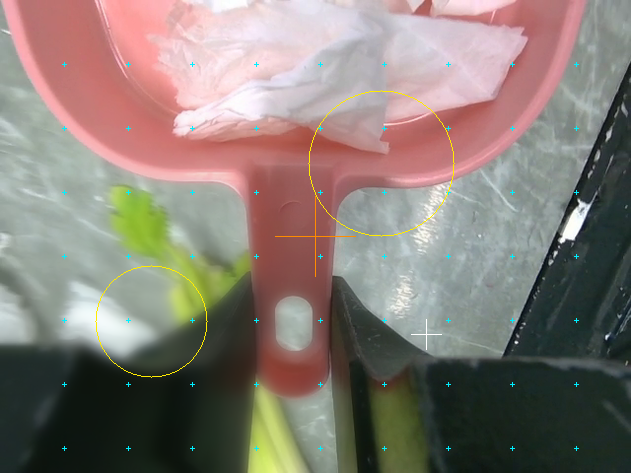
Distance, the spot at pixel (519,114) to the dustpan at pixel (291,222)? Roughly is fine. Roughly 7 cm in a straight line.
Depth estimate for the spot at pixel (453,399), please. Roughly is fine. Close to 3 cm.
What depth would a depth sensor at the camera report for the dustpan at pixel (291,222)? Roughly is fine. I'd estimate 11 cm.
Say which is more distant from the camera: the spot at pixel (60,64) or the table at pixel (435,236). My answer is the table at pixel (435,236).
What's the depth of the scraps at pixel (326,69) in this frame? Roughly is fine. The depth is 10 cm.
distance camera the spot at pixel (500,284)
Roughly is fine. Around 27 cm.
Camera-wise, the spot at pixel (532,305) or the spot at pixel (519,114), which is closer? The spot at pixel (519,114) is closest.
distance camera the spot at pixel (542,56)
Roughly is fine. The depth is 10 cm.
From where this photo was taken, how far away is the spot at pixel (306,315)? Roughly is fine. Roughly 30 cm from the viewpoint.
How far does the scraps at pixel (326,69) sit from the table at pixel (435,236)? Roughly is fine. Around 19 cm, point to point.
